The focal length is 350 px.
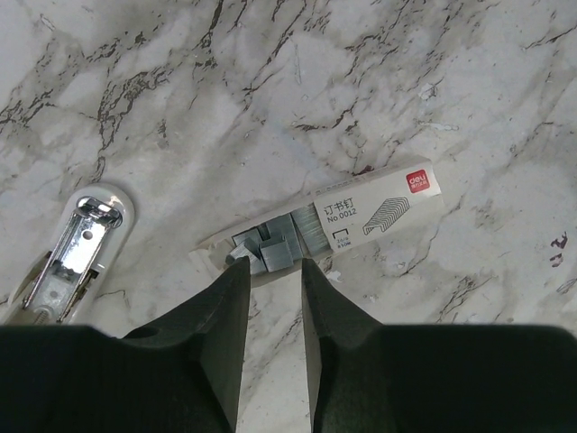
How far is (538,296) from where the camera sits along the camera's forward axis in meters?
0.212

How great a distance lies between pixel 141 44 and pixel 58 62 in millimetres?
34

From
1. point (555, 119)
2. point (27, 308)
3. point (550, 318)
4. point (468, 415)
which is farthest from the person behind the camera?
point (550, 318)

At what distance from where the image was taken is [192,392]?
6.6 centimetres

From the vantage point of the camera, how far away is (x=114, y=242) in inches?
6.33

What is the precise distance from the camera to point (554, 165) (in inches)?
7.27

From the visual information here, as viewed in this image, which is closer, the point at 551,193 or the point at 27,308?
the point at 27,308

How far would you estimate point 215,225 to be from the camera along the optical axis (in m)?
0.172

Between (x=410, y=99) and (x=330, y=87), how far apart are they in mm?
39

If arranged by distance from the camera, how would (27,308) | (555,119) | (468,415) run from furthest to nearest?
1. (555,119)
2. (27,308)
3. (468,415)

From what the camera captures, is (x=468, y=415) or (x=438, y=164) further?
(x=438, y=164)

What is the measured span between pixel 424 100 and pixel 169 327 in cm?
14.8

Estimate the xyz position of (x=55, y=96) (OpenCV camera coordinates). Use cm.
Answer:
(-9.8, -5.2, 14.6)

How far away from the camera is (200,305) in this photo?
9.3 cm

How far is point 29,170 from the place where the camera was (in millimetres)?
154

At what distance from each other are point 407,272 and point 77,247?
0.164m

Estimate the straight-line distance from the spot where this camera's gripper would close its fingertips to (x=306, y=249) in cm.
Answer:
2.6

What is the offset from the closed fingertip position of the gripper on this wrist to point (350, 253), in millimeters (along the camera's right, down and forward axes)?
(38, -1, 37)

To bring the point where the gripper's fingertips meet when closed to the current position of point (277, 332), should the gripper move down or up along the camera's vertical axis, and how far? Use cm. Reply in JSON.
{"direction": "down", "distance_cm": 4.3}

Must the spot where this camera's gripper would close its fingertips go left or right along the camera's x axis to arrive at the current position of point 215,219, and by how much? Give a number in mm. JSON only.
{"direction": "left", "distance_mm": 30}

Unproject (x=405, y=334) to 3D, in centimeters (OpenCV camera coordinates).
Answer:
(1.1, 1.1, 3.4)

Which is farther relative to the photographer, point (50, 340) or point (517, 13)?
point (517, 13)

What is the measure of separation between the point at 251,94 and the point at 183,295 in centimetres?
10.5

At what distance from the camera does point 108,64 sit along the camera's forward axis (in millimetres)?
144

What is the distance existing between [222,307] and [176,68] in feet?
0.352

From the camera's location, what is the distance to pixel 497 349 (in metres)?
0.033

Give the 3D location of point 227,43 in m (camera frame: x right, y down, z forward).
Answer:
(-0.027, -0.074, 0.147)
